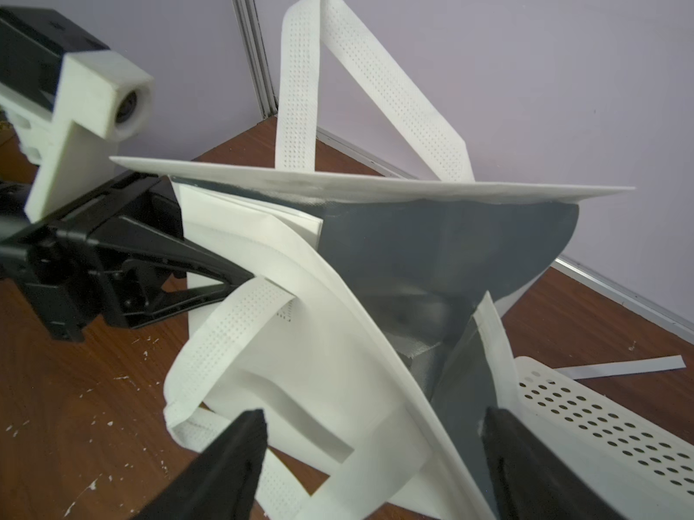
Give me the range from the camera to the surface at <669, 237>. Tell me briefly.
Roughly 13.3 inches.

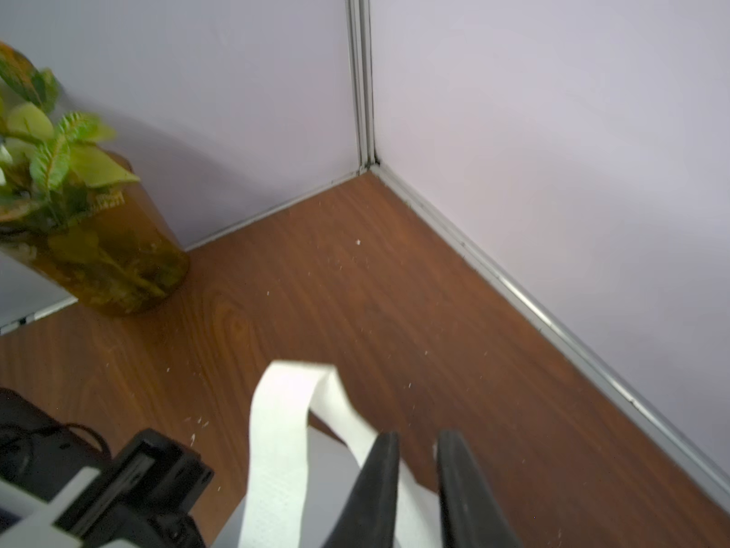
Give me the range from the camera to the surface at <410, 439>. Tell me briefly.
Roughly 15.8 inches.

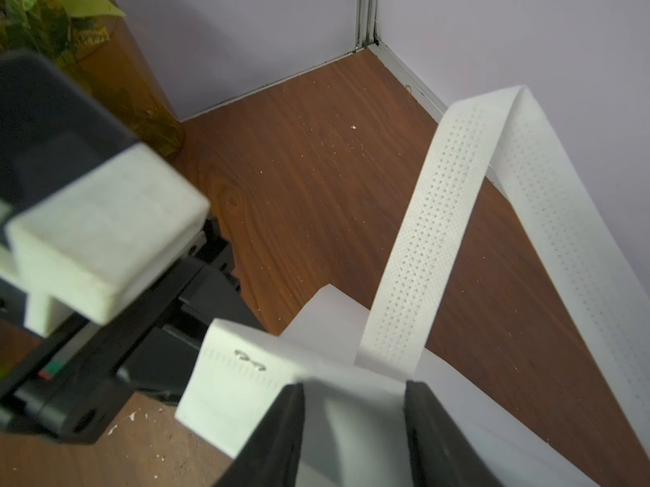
Give me the range from the camera to the surface at <345, 18>. Tell me briefly.
Roughly 21.4 inches.

